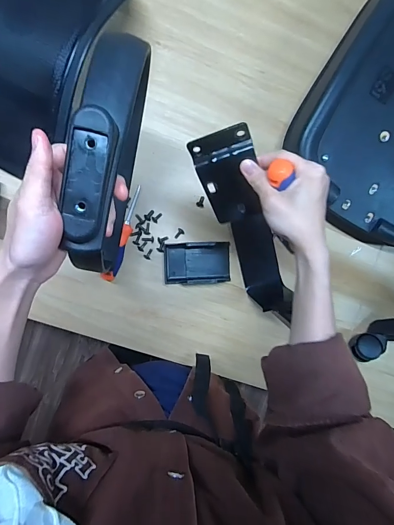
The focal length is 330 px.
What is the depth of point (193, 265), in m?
0.609
